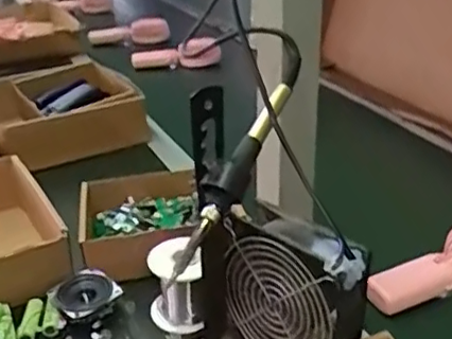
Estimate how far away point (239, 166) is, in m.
0.474
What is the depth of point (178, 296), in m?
0.568
